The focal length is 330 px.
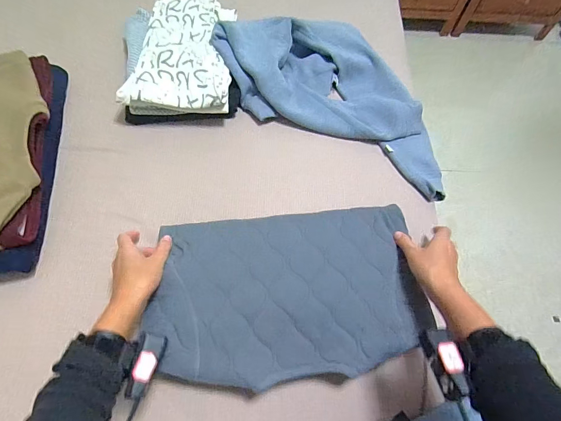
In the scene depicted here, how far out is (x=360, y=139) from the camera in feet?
2.122

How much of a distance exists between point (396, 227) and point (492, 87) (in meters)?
1.553

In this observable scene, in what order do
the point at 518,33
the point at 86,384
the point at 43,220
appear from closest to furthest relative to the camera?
1. the point at 86,384
2. the point at 43,220
3. the point at 518,33

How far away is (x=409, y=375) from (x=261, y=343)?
8.87 inches

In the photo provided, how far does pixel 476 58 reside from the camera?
1.612 metres

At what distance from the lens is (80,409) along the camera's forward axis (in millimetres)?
333

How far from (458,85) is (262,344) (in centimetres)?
179.6

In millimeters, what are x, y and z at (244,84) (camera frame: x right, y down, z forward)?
(-71, -246, 652)

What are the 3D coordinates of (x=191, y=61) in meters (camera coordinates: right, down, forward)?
(-0.167, -0.280, 0.624)

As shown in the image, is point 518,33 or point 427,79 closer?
point 518,33

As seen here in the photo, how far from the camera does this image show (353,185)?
0.651 metres

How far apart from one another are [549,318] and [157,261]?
1228 millimetres

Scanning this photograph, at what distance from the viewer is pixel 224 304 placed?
1.532 feet

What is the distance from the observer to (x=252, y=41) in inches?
25.77

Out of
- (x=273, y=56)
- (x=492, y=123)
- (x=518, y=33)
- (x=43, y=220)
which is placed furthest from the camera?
(x=492, y=123)

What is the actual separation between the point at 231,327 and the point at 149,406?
149 millimetres

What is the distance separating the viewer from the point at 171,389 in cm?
45.9

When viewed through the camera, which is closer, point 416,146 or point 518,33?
point 416,146

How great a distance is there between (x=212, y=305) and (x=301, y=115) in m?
0.395

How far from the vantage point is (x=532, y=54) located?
1.513m

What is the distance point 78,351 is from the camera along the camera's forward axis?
1.168 ft

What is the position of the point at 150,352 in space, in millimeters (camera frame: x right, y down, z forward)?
(-153, 167, 393)

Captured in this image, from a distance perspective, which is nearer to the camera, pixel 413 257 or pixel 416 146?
pixel 413 257
